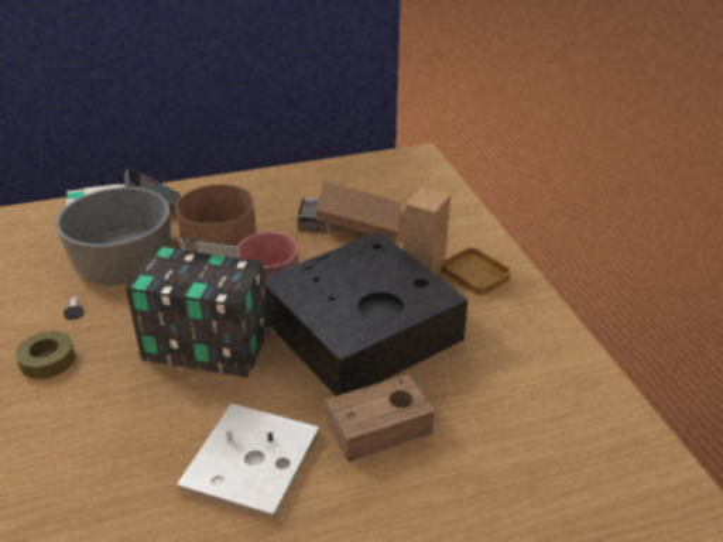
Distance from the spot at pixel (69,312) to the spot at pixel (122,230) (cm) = 17cm
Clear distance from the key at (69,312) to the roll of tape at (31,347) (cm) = 4cm
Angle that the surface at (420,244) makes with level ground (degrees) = 90°
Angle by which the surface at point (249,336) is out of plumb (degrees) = 1°
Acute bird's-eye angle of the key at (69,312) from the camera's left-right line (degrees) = 76°
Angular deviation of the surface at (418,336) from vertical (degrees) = 0°
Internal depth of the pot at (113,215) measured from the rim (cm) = 6cm
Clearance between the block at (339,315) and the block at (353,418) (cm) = 2cm
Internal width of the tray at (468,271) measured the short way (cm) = 6cm
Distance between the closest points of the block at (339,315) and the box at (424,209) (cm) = 2cm
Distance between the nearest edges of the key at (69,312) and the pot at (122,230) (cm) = 3cm
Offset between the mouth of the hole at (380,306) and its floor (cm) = 1cm
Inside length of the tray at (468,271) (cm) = 7cm
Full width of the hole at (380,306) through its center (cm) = 5cm
